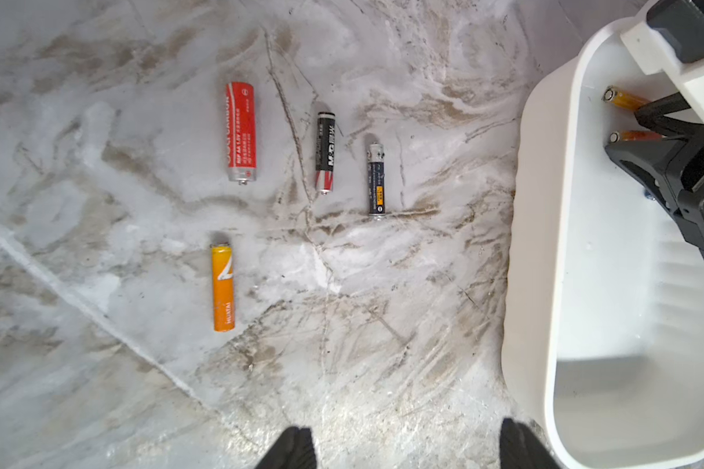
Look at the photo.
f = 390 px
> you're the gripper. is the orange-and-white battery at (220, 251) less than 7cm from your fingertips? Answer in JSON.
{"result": false}
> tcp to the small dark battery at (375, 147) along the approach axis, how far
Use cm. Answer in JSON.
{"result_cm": 16.5}
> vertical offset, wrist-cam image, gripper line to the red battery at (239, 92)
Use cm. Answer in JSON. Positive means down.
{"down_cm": -5.4}
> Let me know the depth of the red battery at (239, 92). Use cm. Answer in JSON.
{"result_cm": 20.2}
